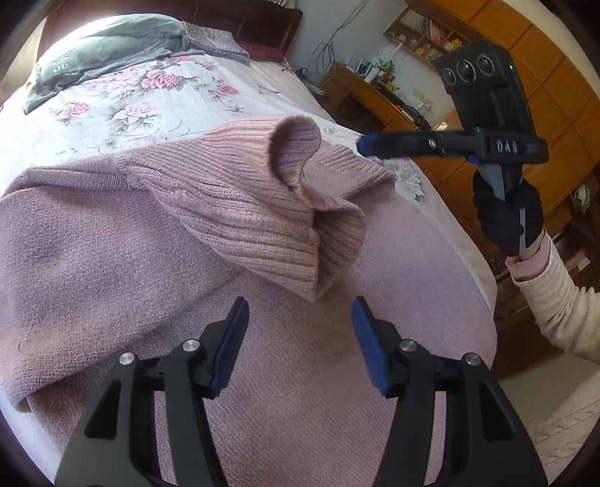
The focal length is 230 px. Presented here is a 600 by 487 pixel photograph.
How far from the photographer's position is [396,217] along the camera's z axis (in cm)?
26.3

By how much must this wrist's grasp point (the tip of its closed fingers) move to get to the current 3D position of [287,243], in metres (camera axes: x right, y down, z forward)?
(-0.008, -0.036, 0.003)

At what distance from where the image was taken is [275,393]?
123 millimetres

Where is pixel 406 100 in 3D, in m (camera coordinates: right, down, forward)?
(1.153, -1.594, 1.969)

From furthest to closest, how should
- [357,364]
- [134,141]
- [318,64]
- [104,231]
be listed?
[318,64]
[134,141]
[357,364]
[104,231]

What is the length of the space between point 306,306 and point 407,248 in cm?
14.2

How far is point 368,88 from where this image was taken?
171.8 cm

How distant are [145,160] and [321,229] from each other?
13.0 cm

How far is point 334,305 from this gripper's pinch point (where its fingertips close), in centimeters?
4.6

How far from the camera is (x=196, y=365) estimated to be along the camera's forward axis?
0.221 ft

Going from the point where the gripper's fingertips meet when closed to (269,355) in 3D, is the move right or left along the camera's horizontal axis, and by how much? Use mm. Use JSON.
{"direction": "left", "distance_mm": 20}

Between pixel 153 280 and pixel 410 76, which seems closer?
pixel 153 280

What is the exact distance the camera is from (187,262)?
0.452ft

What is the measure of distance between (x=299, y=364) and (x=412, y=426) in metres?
0.10

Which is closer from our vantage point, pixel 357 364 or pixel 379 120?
pixel 357 364

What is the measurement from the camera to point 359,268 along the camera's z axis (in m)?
0.20

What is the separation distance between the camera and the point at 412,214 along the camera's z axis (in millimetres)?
275

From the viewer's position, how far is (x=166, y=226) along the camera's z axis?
0.459 ft

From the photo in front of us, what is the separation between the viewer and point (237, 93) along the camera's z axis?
640mm

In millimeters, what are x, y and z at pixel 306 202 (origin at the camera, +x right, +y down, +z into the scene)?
(3, -26, 134)

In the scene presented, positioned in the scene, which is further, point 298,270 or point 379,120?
point 379,120

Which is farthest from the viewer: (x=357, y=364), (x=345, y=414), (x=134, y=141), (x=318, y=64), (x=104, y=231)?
(x=318, y=64)

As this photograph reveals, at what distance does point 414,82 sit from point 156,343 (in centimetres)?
284.4

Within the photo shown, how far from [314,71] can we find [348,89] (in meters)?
0.39

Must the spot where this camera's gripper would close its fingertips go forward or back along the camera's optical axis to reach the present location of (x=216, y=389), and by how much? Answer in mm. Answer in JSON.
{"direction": "back", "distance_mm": 68}

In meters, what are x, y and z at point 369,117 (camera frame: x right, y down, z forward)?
(0.666, -1.244, 1.918)

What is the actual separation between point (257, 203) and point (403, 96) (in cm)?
272.5
